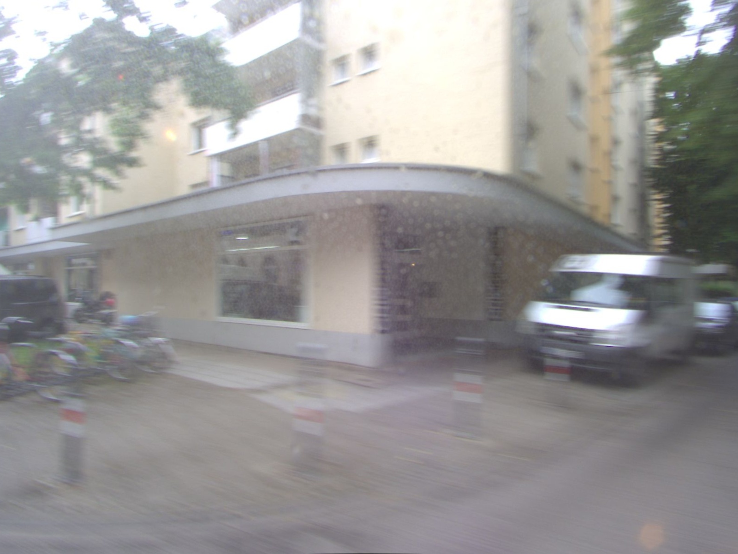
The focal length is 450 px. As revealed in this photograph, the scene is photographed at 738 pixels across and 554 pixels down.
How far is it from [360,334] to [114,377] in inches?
166

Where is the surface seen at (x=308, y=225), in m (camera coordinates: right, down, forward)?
(-1.28, -1.05, 9.57)

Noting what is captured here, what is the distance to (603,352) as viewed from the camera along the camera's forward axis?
7.42m

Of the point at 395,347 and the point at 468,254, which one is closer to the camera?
the point at 395,347

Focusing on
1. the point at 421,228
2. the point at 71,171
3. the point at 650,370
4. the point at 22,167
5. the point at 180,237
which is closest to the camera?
the point at 71,171

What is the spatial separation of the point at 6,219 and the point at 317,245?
3063cm

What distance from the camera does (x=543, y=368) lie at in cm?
901

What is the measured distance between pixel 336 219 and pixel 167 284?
6773mm

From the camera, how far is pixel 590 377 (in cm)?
862

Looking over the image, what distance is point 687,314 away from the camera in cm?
975

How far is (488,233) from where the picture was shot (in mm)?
11783

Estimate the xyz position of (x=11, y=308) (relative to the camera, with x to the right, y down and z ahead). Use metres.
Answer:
(-8.53, 0.73, 10.69)

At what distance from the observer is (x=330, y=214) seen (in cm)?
920

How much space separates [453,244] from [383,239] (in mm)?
4302

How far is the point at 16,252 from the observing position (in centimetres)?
2197

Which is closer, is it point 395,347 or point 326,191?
point 326,191

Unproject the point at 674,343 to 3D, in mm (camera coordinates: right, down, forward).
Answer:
(6194, 1297, 9238)

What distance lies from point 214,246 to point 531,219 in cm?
782

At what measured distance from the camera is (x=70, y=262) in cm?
2183

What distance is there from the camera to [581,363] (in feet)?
25.4

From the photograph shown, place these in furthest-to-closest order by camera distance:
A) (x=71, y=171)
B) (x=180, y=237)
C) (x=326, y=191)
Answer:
(x=180, y=237) > (x=71, y=171) > (x=326, y=191)

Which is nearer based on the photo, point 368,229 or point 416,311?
point 368,229

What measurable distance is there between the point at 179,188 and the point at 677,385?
20.8 metres
